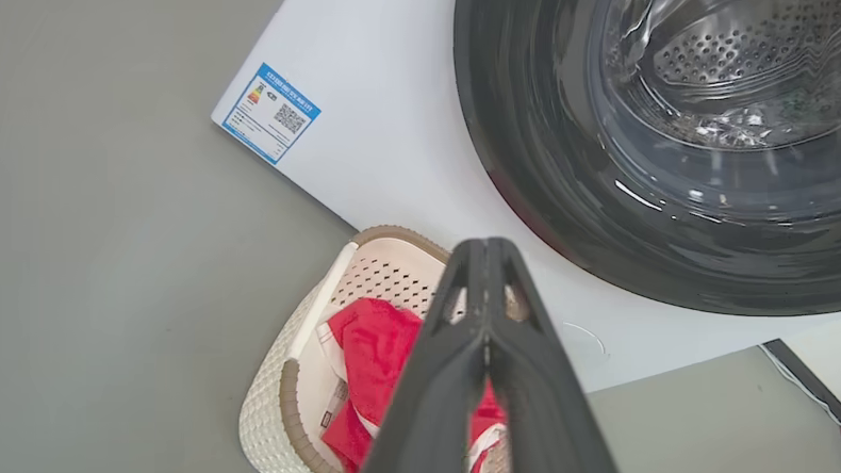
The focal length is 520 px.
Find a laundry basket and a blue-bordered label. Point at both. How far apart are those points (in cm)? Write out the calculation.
Laundry basket: pixel (389, 264), depth: about 55.9 cm
Blue-bordered label: pixel (275, 113), depth: about 56.7 cm
Gap in the image plane: about 20.7 cm
Depth gap = 56.7 - 55.9 = 0.8 cm
Total distance = sqrt(gap in the image plane^2 + depth gap^2) = sqrt(20.7^2 + 0.8^2) = 20.7 cm
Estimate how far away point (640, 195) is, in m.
0.520
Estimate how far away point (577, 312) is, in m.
0.673
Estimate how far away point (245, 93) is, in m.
0.558
